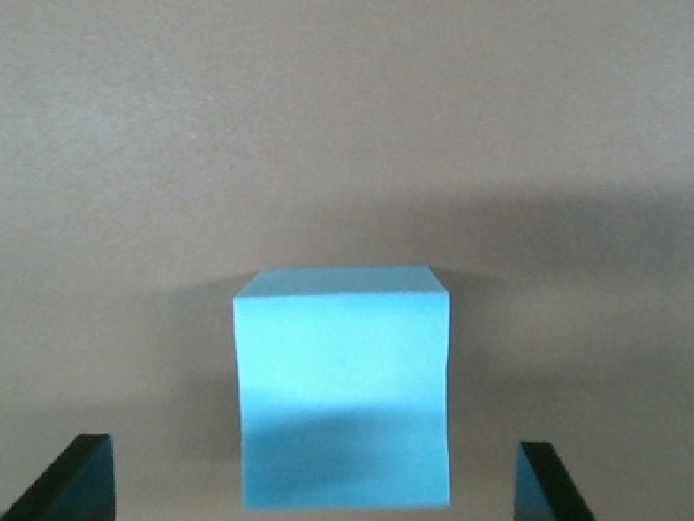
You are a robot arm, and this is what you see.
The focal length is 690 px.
Q1. Estimate how far from the lens the blue block @ (345, 389) is.
A1. 179 millimeters

Q2. Please compute the straight-line distance between the blue block @ (345, 389) and pixel (435, 453).
A2. 29 millimeters

Q3. At what distance from the camera does pixel (304, 389) appear?
A3. 179 millimeters

Q4. Does pixel (435, 453) or pixel (230, 131) sit farther from the camera?
A4. pixel (230, 131)

Q5. Is pixel (308, 278) in front of pixel (505, 511), as seen from the camera? Reply YES or NO.
A5. YES

Q6. Determine whether pixel (671, 189) or pixel (403, 324) is closer to the camera.
A6. pixel (403, 324)

